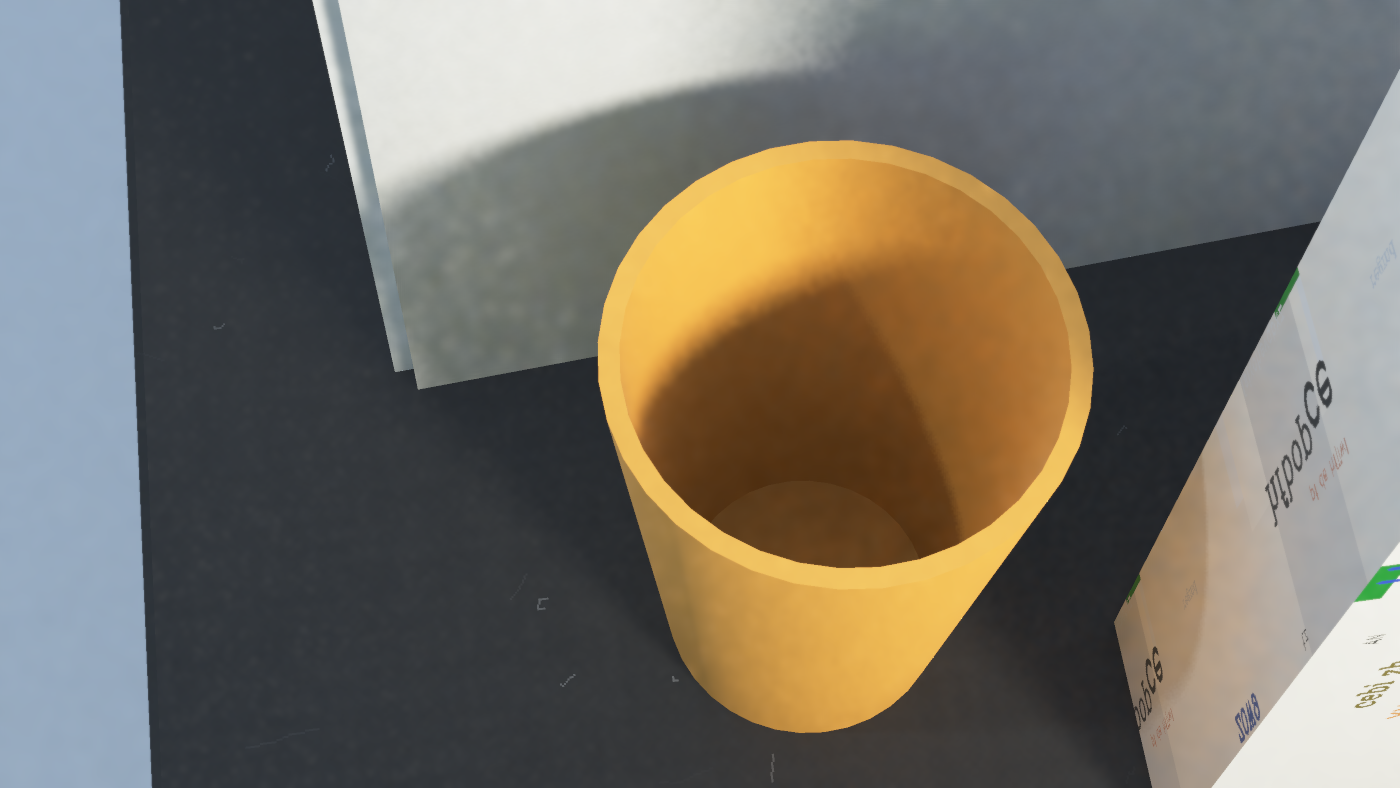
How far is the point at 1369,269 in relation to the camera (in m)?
0.28

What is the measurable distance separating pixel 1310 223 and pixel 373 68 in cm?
19.8

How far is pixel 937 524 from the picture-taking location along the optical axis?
0.42 metres

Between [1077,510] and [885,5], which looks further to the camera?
[1077,510]

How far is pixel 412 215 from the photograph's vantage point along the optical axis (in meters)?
0.39

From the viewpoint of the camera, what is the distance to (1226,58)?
0.40 m

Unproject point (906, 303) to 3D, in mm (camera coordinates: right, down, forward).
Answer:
(32, -14, 383)

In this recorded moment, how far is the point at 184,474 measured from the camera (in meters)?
0.44

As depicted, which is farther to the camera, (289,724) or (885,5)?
(289,724)

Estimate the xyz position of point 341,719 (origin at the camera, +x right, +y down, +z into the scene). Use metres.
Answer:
(-0.061, 0.055, 0.424)

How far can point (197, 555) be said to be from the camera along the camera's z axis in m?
0.43

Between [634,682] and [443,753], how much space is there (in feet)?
0.11

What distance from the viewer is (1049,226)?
444 mm

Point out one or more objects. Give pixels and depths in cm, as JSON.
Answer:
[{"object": "cup", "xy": [836, 416], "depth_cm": 41.8}]

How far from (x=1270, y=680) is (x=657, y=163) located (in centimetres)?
12.4

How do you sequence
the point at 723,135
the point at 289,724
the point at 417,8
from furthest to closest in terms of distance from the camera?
the point at 289,724 → the point at 723,135 → the point at 417,8

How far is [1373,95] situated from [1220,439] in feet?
0.33

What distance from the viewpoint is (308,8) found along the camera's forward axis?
482mm
